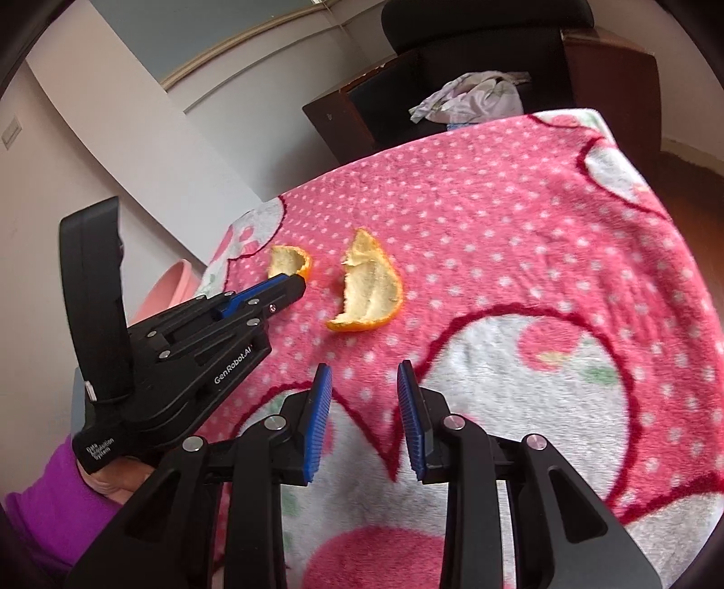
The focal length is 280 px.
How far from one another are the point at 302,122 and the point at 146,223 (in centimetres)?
79.2

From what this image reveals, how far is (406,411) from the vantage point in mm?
96

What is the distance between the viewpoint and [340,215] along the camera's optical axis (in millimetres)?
262

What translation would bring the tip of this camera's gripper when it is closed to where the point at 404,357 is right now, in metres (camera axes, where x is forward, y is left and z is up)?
(0.019, -0.021, 0.004)

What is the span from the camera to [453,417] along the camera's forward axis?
0.080m

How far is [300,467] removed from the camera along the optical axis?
66 millimetres

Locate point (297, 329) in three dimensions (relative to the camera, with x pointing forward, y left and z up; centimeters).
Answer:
(20.4, 5.0, -2.3)

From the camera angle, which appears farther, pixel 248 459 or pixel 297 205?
pixel 297 205

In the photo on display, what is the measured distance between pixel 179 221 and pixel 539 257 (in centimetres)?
86.1

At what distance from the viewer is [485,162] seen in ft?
0.663

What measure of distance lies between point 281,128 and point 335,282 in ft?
3.651

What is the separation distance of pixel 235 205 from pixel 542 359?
0.888m

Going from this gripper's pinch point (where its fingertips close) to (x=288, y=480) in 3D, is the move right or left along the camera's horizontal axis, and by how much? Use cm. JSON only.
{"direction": "left", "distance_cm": 2.3}

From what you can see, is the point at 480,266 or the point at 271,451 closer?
the point at 271,451

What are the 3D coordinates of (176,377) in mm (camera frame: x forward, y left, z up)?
(93, 77, -33)

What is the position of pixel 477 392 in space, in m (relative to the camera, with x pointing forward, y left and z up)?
(0.117, -0.053, -0.044)

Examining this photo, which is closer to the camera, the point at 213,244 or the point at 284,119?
the point at 213,244

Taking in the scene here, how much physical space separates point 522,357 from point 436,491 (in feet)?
0.240

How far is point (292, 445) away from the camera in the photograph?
0.075 meters

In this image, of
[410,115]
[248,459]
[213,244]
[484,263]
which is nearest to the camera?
[248,459]

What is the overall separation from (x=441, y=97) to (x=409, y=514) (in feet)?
2.726

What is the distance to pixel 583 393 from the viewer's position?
0.088 metres

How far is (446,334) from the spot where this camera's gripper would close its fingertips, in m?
0.048

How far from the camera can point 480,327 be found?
13.5cm

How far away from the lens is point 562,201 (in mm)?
144

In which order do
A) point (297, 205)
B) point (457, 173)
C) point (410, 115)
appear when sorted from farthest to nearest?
point (410, 115)
point (297, 205)
point (457, 173)

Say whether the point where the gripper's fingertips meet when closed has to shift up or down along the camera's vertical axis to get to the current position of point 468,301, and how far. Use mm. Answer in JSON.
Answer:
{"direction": "up", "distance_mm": 35}
